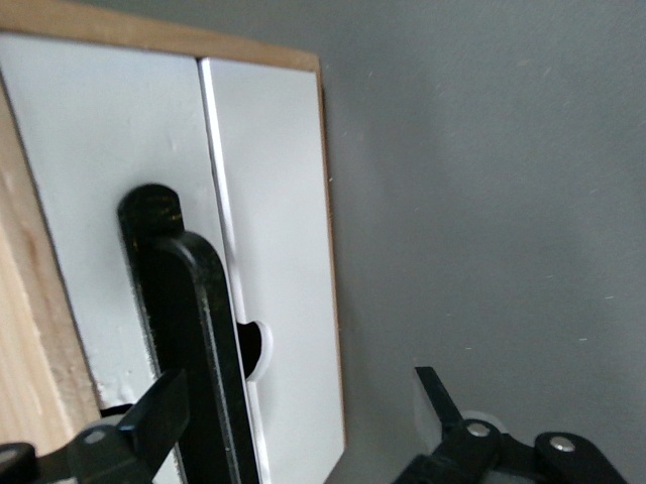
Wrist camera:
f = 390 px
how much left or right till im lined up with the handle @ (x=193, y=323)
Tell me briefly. 1.8 inches to the left, more or less.
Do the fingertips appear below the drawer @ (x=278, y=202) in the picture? Yes.
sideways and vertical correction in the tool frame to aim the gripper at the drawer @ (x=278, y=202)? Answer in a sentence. You'd move 0.8 inches to the left and 3.2 inches up.
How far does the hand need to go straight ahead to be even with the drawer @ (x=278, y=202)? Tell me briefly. Approx. 3.2 inches.
